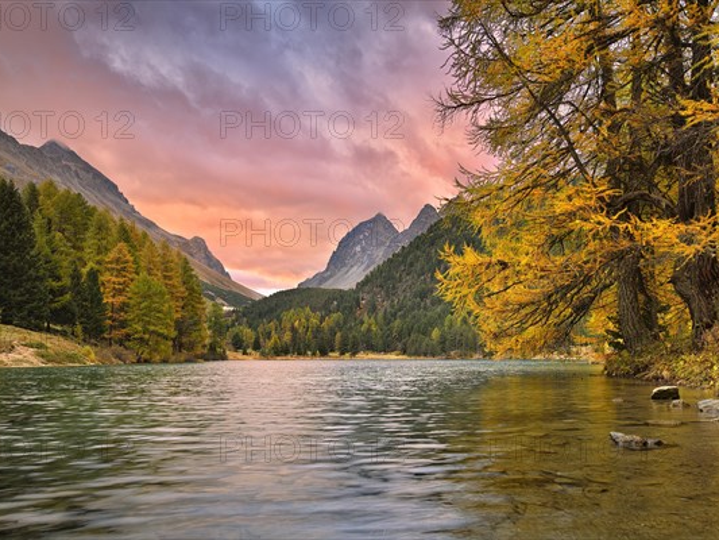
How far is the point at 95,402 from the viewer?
66.4 ft

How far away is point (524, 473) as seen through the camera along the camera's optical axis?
7.84 meters

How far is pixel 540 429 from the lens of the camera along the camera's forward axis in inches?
472

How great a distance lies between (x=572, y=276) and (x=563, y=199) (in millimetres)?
3013

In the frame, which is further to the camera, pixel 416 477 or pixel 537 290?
pixel 537 290

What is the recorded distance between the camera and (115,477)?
818 cm

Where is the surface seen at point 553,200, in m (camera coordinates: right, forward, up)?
(5.83, 19.26, 2.08)

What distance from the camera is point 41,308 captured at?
69.4 m

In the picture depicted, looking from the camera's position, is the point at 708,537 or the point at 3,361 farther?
the point at 3,361

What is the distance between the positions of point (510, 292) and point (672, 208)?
583 cm

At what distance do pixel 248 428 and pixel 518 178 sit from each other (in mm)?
12908

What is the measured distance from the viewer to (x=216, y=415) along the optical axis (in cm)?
1679

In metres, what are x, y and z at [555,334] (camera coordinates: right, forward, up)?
(7.50, 24.60, -2.46)

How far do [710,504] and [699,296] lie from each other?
16.1 meters

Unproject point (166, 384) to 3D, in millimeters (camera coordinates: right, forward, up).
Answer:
(-9820, 32450, -5805)

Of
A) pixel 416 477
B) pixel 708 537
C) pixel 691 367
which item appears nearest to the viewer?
pixel 708 537

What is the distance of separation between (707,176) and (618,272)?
14.3 ft

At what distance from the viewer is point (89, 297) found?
245ft

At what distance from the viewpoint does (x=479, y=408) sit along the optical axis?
1718 cm

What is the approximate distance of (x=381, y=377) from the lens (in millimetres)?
46333

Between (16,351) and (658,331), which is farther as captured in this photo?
(16,351)

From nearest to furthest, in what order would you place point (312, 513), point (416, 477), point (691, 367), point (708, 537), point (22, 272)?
point (708, 537), point (312, 513), point (416, 477), point (691, 367), point (22, 272)

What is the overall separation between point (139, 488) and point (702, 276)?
18513mm
